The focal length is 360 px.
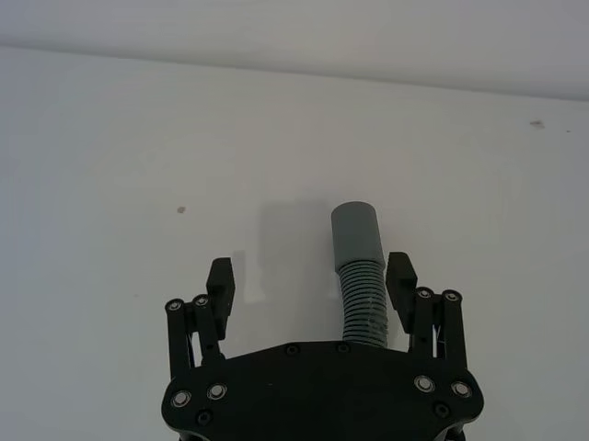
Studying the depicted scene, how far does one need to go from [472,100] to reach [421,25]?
6.9cm

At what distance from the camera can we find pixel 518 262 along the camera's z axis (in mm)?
207

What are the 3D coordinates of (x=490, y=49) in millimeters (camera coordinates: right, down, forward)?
(146, -129, 270)

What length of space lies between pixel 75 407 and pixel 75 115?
24.4 cm

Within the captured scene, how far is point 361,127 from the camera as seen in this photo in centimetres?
27.3

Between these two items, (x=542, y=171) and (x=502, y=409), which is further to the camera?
(x=542, y=171)

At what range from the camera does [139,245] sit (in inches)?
9.39

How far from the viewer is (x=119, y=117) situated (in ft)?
1.021

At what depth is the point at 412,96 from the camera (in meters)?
0.285

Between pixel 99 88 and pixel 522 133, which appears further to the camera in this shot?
pixel 99 88

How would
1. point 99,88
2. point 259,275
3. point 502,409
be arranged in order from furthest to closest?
1. point 99,88
2. point 259,275
3. point 502,409

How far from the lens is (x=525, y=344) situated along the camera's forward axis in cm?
18.5

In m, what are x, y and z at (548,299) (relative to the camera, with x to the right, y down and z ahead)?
(0.137, 0.043, 0.195)

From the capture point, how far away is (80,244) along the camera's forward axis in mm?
245

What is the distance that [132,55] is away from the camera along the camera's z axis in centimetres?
36.9

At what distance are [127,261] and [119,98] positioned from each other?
0.171 m

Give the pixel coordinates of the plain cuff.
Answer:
[357,235]

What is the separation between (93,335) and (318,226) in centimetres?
14.9
